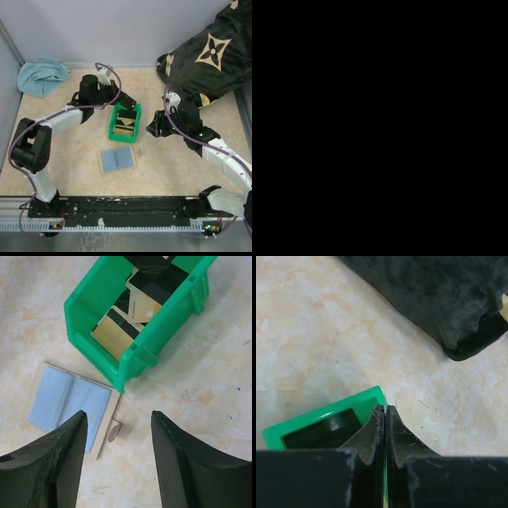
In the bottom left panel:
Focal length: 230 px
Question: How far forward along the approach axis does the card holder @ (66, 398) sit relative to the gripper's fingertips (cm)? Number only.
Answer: 12.8

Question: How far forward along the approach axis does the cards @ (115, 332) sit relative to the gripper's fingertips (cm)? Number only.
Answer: 18.0

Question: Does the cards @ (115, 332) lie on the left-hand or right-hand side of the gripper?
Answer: left

